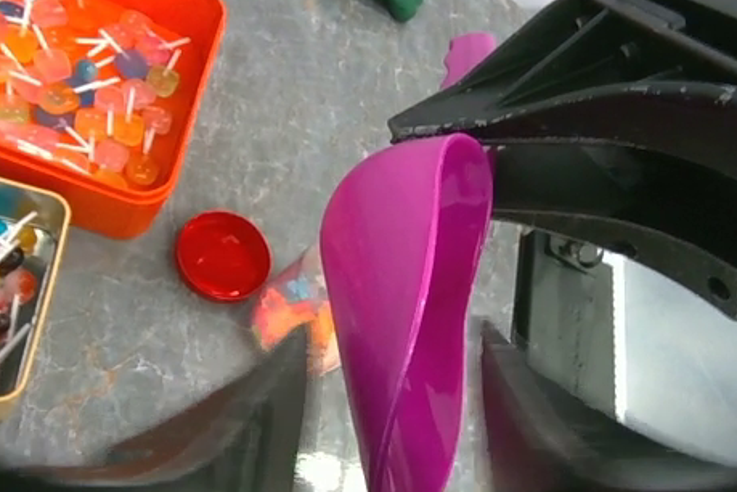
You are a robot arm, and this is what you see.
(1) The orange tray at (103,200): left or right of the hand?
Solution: left
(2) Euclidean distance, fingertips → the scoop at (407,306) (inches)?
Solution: 0.6
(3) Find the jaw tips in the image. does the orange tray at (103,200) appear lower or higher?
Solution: Higher.
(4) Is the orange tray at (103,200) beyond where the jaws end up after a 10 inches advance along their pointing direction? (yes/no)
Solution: No.
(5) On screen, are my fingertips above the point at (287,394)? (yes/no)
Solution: Yes.
